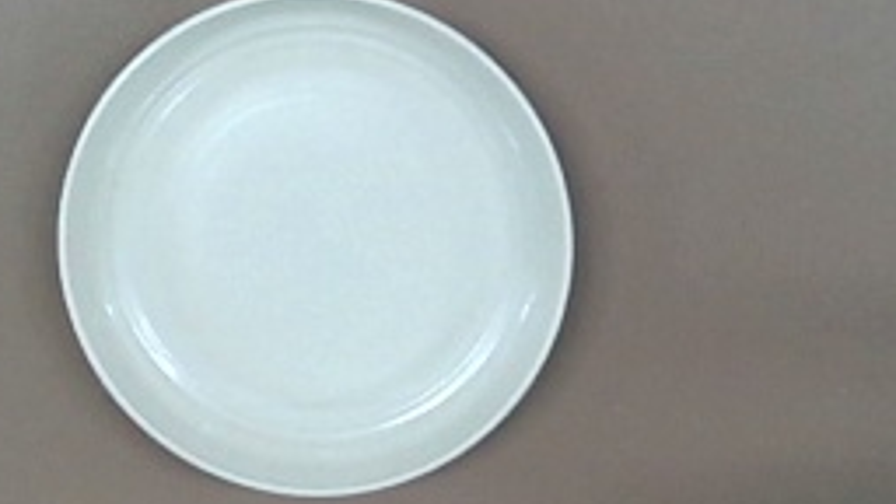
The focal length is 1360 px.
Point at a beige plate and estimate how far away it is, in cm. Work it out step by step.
Position in the image: (316, 246)
Endpoints: (57, 243), (575, 243)
Size in the image = 575 - 57 = 518 px
Actual size ≈ 20.1 cm
Distance = focal length * actual size / size in the image = 1360 * 20.1 / 518 = 52.8 cm
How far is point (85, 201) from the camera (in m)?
0.525
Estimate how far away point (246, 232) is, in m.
0.540
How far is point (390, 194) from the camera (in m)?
0.537
